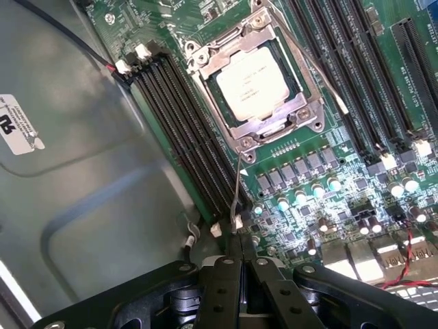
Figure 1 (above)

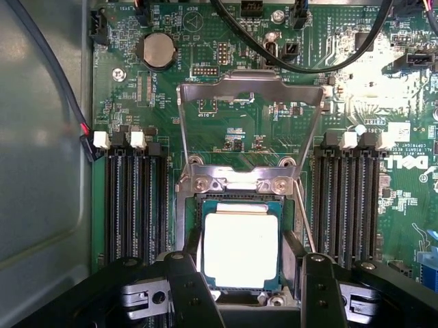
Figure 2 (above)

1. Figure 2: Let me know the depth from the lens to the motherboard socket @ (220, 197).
The range from the camera to the motherboard socket @ (220, 197) is 161 millimetres.
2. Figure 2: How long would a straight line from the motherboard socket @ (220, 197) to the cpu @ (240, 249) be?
The real-world distance between the motherboard socket @ (220, 197) and the cpu @ (240, 249) is approximately 31 millimetres.
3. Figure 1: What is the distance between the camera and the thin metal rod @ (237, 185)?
The picture puts the thin metal rod @ (237, 185) at a depth of 221 millimetres.
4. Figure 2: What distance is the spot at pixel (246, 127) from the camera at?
From the lens, the spot at pixel (246, 127) is about 164 millimetres away.
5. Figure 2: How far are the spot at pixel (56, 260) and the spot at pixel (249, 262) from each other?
Taking depth into account, the spot at pixel (56, 260) and the spot at pixel (249, 262) are 102 millimetres apart.
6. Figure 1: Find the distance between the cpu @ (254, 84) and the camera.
The cpu @ (254, 84) sits 191 millimetres from the camera.
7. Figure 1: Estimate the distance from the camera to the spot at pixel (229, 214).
The spot at pixel (229, 214) lies at roughly 230 millimetres from the camera.
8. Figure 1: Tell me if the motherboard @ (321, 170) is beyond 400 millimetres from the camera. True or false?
False.
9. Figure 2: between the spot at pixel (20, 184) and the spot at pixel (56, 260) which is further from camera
Between the spot at pixel (20, 184) and the spot at pixel (56, 260), the one lying at greater depth is the spot at pixel (56, 260).
